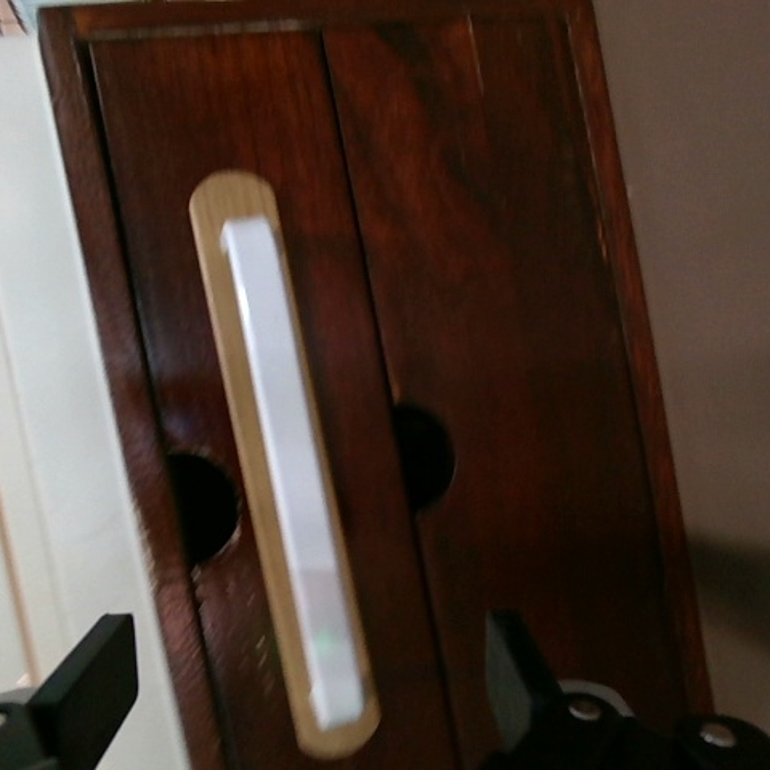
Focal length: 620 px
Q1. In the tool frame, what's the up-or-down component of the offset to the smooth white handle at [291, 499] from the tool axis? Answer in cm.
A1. up by 1.7

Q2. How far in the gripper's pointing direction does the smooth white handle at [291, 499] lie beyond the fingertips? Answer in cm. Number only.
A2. 2.6

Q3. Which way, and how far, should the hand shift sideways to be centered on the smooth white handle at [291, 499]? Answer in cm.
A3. left by 0.6

